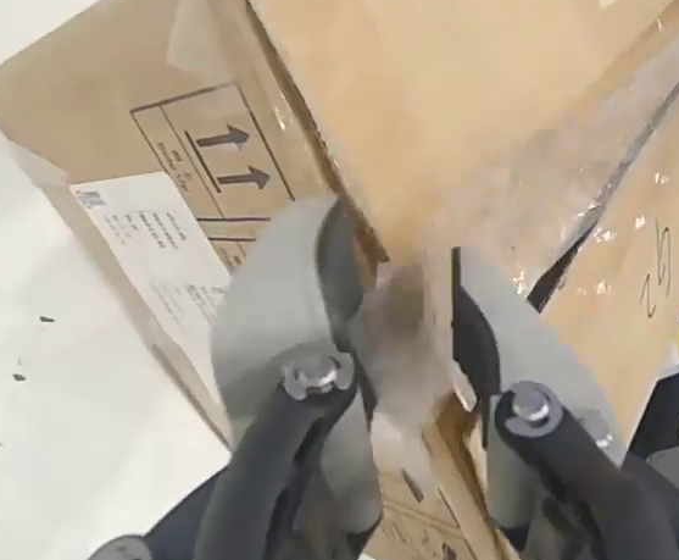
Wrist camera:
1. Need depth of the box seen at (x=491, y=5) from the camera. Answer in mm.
153 mm
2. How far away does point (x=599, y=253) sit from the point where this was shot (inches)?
8 in
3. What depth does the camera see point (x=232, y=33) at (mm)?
115 mm
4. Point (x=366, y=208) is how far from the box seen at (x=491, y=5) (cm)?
7 cm
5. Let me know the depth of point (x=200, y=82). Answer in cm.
13 cm
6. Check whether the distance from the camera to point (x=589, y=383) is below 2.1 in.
no
